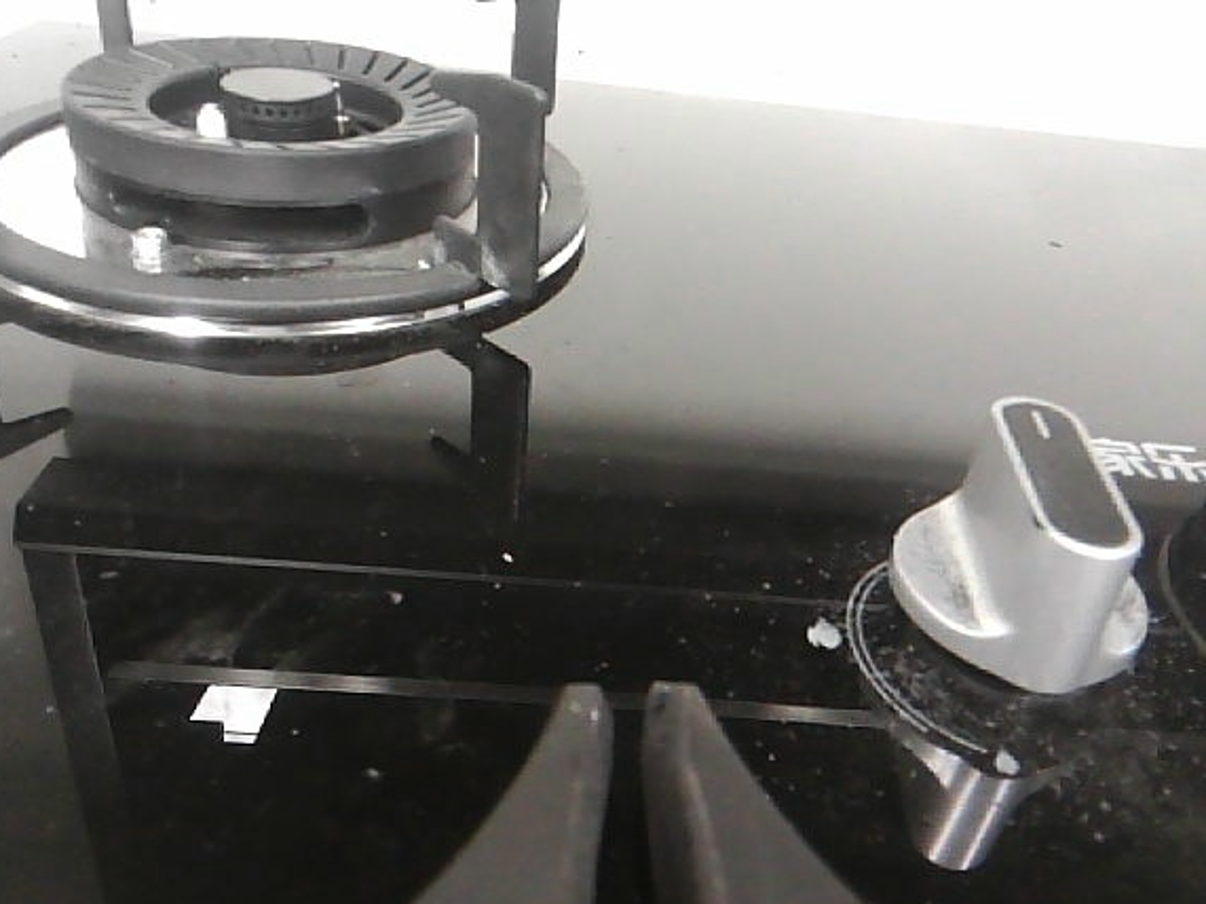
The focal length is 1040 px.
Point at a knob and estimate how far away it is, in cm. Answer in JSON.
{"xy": [1008, 571], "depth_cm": 16.7}
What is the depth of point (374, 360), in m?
0.26
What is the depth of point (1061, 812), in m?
0.16
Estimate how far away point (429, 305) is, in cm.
26.7
